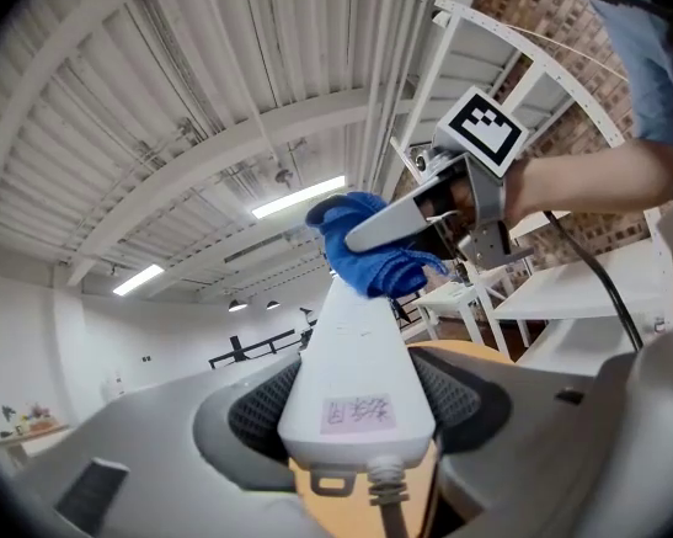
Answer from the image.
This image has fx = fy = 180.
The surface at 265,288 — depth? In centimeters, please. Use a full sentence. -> Measured from the camera, the surface at 265,288 is 485.8cm away.
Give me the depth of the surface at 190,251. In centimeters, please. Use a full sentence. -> The camera sees the surface at 190,251 at a depth of 300.8cm.
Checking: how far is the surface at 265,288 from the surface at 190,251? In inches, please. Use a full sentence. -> The surface at 265,288 and the surface at 190,251 are 86.3in apart.
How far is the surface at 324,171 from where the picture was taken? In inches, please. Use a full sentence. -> Relative to the camera, the surface at 324,171 sits at a depth of 104.6in.
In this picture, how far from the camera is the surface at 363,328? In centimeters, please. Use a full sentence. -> The distance between the lens and the surface at 363,328 is 11.2cm.
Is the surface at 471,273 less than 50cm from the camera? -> No
